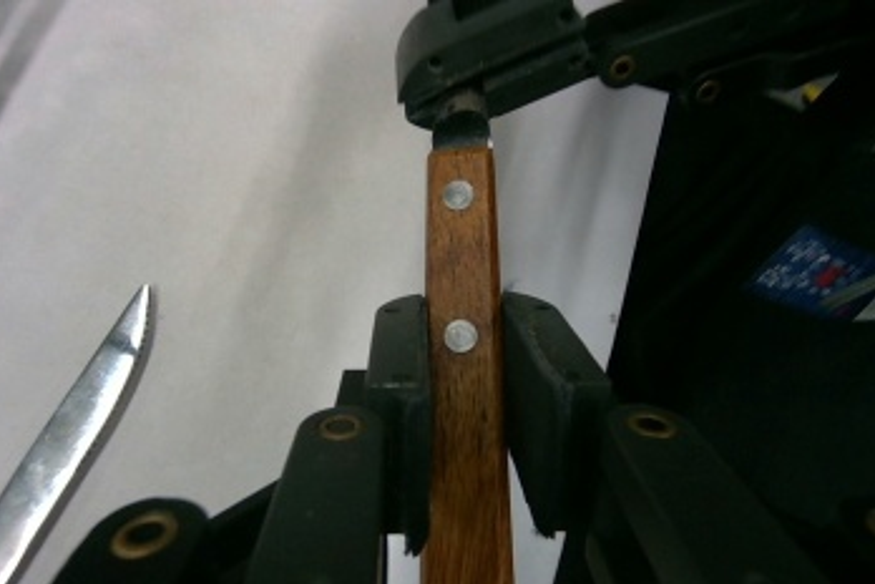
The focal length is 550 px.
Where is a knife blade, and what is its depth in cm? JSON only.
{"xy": [61, 441], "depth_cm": 15.8}
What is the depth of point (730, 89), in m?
0.12
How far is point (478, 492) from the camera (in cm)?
8.0
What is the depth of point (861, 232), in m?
0.23
